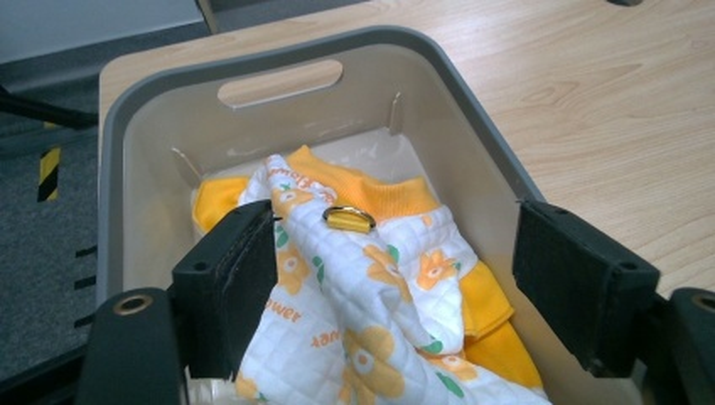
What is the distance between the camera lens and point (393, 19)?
1.253 ft

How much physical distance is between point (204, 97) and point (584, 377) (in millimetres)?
252

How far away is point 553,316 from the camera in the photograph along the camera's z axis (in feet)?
0.276

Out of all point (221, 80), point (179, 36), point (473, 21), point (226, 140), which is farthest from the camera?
point (179, 36)

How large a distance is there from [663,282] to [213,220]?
298 mm

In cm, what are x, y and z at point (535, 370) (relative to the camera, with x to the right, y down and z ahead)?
(9.4, 8.8, 19.1)

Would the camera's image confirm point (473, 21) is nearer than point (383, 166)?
No

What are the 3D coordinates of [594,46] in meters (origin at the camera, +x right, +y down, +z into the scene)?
(0.233, -0.154, 0.358)

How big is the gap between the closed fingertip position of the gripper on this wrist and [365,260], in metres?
0.041

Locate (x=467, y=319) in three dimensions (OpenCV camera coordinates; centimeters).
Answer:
(5.7, 6.0, 18.7)

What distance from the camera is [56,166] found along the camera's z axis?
3.346 ft

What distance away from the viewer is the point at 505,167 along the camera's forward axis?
183 mm

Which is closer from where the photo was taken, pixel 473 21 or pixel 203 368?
pixel 203 368

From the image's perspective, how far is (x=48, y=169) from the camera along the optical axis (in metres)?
1.016

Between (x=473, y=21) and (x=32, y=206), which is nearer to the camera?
(x=473, y=21)

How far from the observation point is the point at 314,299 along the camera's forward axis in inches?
7.81

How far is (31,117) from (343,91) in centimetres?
114.2

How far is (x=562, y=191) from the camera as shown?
0.896ft

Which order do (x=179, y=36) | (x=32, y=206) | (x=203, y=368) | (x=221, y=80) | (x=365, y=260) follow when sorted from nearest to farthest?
(x=203, y=368) < (x=365, y=260) < (x=221, y=80) < (x=32, y=206) < (x=179, y=36)

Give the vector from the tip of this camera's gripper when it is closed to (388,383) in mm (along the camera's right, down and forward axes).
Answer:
(1, 56, 14)

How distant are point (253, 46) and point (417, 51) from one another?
0.200m

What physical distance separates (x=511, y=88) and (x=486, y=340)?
22.9 centimetres

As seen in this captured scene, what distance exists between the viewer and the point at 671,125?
30.5cm

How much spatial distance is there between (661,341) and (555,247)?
2.6 cm

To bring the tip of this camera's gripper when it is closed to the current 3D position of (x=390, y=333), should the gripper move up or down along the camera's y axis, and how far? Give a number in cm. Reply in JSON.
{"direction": "down", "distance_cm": 3.9}

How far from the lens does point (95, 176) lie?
100.4 cm

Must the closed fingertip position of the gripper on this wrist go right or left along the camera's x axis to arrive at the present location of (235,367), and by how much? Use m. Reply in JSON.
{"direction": "left", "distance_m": 0.034}
